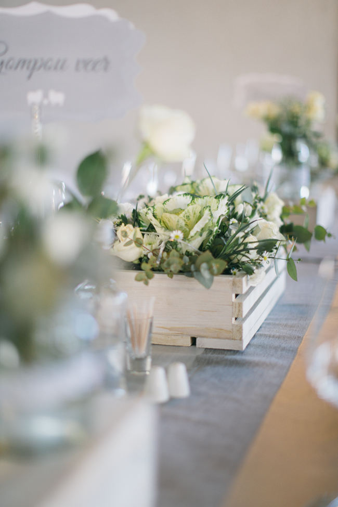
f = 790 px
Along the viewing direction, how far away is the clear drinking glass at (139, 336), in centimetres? Approx. 87.8 cm
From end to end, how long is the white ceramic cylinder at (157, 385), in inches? Approx. 1.5 in
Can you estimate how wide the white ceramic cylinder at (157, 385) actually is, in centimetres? Approx. 2.3 cm
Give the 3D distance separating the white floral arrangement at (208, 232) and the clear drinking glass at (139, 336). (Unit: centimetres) Approx. 20.7 cm
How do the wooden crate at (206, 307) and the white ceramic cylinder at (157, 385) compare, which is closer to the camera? The white ceramic cylinder
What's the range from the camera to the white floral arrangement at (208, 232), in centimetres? Approx. 102.4 cm
